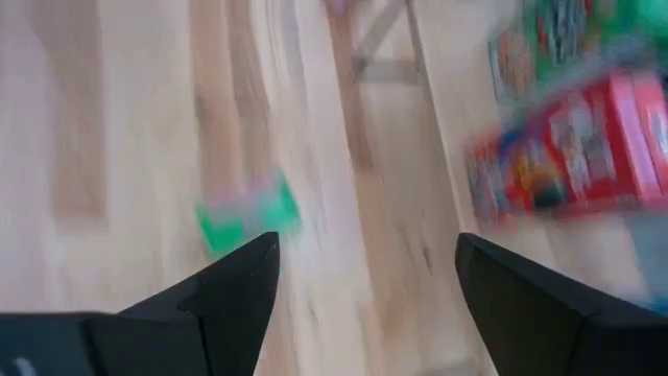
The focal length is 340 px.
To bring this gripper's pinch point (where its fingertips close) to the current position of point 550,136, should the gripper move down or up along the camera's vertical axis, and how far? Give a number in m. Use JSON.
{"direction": "up", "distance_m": 0.053}

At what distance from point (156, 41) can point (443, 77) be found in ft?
1.054

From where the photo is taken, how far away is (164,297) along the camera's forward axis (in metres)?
0.064

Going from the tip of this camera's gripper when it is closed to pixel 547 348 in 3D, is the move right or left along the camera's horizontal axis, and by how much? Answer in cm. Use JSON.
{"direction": "right", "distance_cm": 3.0}

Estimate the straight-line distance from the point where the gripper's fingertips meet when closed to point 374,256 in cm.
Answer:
30.5

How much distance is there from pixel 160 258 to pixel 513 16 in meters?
0.405

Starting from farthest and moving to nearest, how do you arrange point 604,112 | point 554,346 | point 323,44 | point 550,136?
point 323,44, point 550,136, point 604,112, point 554,346

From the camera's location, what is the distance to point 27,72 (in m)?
0.336

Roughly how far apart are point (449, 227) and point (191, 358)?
1.404ft

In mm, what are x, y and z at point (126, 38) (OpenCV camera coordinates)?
(-238, -170, 373)

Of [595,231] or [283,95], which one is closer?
[595,231]

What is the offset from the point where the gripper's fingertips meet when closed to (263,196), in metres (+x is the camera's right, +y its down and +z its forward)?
(-0.068, -0.014, 0.148)

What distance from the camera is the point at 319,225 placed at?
395 millimetres

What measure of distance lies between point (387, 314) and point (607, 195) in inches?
10.68

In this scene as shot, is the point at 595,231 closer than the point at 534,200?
No

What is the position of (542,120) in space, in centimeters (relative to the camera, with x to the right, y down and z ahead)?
(13.3, -4.6, 22.0)

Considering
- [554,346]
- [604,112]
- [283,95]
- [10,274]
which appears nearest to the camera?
[554,346]

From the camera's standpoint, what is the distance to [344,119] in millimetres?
435

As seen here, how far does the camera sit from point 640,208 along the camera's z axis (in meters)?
0.181

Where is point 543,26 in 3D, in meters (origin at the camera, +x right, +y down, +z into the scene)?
(0.165, -0.133, 0.271)

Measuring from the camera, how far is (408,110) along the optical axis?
0.469 metres

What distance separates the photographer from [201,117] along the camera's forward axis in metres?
0.380

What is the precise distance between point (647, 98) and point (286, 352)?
0.358 meters

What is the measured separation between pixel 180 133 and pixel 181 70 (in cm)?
7.7

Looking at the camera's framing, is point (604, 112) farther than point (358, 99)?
No

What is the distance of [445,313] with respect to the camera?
0.417 metres

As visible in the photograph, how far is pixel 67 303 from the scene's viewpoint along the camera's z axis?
30.4 cm
